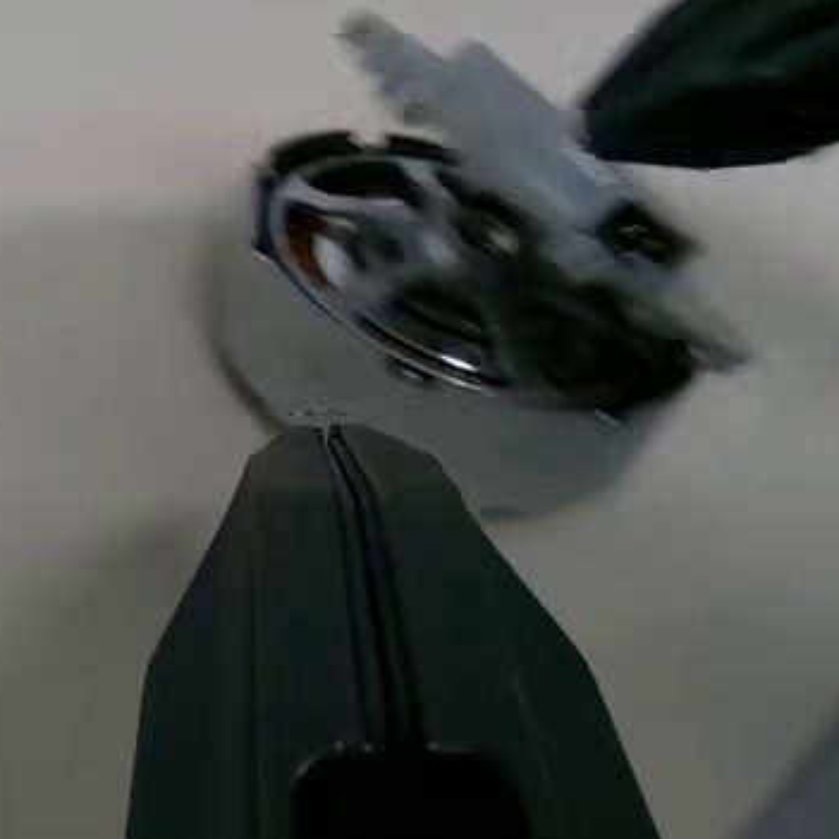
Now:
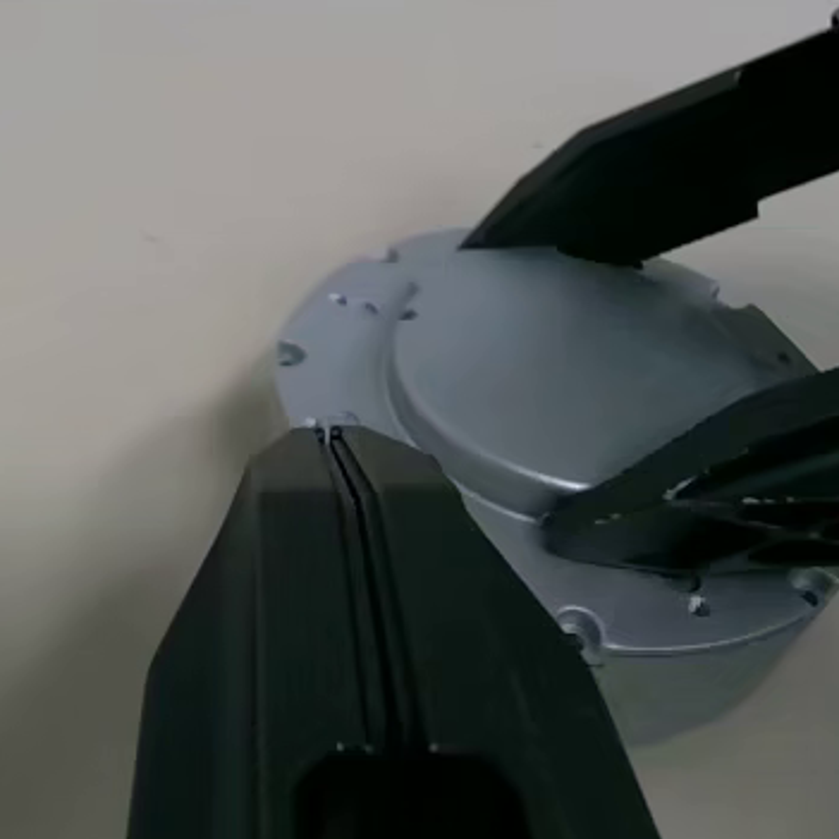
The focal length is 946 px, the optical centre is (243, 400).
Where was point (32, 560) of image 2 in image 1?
[11, 246]
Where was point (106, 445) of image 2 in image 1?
[98, 199]
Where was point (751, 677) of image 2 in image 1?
[551, 456]
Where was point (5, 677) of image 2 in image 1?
out of view
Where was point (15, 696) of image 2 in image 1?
out of view
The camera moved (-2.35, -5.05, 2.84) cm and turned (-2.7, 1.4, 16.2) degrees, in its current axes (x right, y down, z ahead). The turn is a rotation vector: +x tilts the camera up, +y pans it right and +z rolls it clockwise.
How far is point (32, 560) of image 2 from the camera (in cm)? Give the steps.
Same point in image 1: (11, 246)
Lens distortion: small
Corrected for the turn = (11, 246) rotated by (2.7, -1.4, -16.2) degrees = (-56, 275)
Shift in y = 275 − 560 = -285 px
Pixels from centre = 275 − 400 = -125 px
Depth = (focal length × move down − pixels from centre × move ahead) ÷ shift = (946 × (-5.05) − (-125) × 2.84) ÷ (-285) = (-4777.3 − (-355)) ÷ (-285) = -4422.3 ÷ (-285) = 15.5 cm
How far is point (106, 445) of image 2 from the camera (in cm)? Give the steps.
Same point in image 1: (98, 199)
Lens distortion: small
Corrected for the turn = (98, 199) rotated by (2.7, -1.4, -16.2) degrees = (15, 204)
Shift in y = 204 − 445 = -241 px
Pixels from centre = 204 − 400 = -196 px
Depth = (focal length × move down − pixels from centre × move ahead) ÷ shift = (946 × (-5.05) − (-196) × 2.84) ÷ (-241) = (-4777.3 − (-556.64)) ÷ (-241) = -4220.66 ÷ (-241) = 17.5 cm
